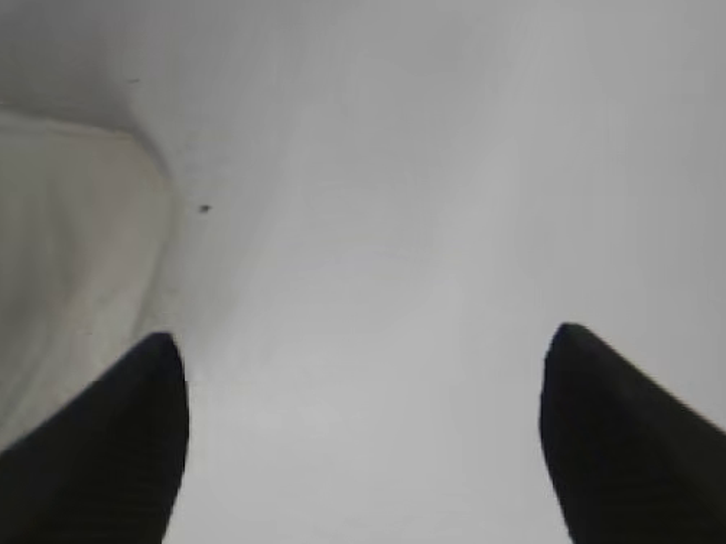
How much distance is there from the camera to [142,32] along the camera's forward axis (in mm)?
303

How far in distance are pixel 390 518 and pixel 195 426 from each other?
0.299 ft

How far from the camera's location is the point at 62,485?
7.8 centimetres

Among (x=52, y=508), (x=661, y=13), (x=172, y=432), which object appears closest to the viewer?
(x=52, y=508)

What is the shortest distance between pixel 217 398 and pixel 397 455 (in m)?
0.08

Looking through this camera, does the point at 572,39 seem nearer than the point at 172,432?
No

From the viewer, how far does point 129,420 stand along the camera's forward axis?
96mm

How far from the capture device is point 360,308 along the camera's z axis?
29.6 centimetres

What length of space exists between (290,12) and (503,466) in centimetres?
20.7

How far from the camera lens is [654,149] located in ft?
0.90

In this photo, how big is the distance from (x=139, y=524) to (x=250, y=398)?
8.06 inches

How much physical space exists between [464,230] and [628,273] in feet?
0.22

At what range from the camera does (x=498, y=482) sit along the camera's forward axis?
0.29 meters

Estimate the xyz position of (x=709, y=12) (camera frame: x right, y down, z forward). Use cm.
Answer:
(13.3, -10.0, 26.9)

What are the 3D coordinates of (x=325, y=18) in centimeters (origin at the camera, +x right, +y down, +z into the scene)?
(-1.6, -10.6, 29.1)

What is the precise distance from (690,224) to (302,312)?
159 mm

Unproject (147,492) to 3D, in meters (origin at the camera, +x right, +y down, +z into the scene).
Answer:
(-0.031, 0.032, 0.105)

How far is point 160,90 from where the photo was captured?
303mm

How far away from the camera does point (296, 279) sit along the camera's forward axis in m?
0.30

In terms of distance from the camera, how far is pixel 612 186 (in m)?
0.28

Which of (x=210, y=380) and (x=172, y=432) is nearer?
(x=172, y=432)

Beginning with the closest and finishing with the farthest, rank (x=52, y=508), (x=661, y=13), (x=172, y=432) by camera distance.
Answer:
(x=52, y=508), (x=172, y=432), (x=661, y=13)
